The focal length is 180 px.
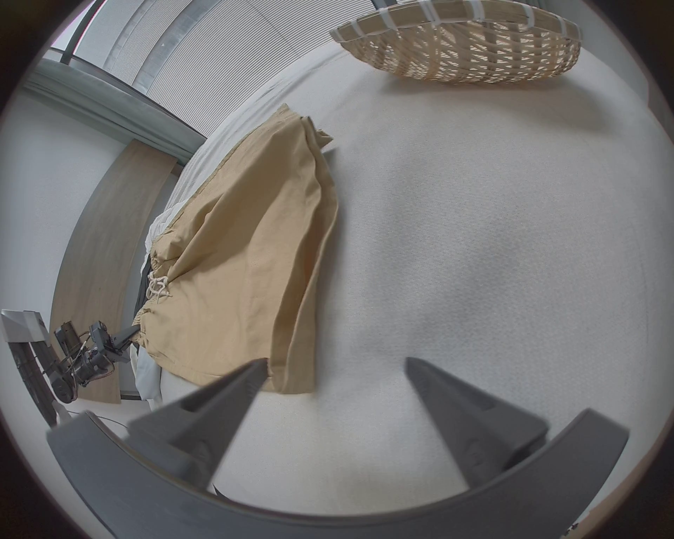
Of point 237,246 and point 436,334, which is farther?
point 237,246

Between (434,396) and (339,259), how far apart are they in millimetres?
89

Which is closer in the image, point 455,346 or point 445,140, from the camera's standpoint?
point 455,346

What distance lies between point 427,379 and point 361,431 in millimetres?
50

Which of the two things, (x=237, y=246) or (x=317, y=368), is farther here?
(x=237, y=246)

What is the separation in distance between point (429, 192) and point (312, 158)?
0.269 feet

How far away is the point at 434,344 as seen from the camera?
74 millimetres

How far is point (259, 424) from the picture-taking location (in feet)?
0.372

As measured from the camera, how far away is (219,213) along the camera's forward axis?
0.158 metres

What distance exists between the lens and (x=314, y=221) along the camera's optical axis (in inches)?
4.62

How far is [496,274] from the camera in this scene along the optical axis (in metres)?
0.066

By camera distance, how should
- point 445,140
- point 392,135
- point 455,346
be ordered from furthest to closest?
point 392,135, point 445,140, point 455,346

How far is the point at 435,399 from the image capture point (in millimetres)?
60

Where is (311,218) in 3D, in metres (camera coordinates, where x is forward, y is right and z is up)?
(0.116, -0.017, 0.034)

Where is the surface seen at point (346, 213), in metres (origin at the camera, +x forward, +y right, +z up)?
(0.119, 0.007, 0.038)

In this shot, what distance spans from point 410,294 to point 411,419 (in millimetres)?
63

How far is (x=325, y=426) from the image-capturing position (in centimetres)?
8.8

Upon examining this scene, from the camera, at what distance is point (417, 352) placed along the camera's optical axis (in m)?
0.077

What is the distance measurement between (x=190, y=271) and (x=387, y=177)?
286 millimetres

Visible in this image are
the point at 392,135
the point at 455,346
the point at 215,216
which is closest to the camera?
the point at 455,346

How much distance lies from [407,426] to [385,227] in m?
0.107

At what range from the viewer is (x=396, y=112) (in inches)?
4.57

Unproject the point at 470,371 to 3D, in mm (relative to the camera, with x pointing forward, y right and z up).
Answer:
(62, 59, -45)
